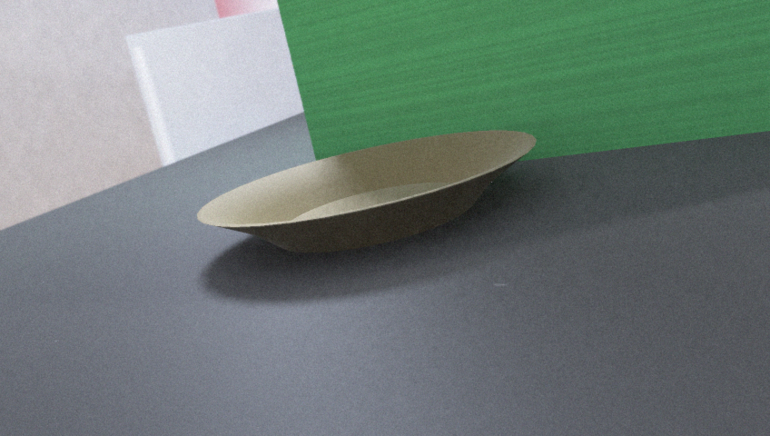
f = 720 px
Out of the surface at (715,7) and the surface at (346,188), the one further from the camera is the surface at (346,188).
The distance from the camera to the plate located at (370,188) is 36 centimetres.
The camera sees the surface at (48,384) at a depth of 21 centimetres.
Of the surface at (547,420) and the surface at (537,222), the camera is closer to the surface at (547,420).
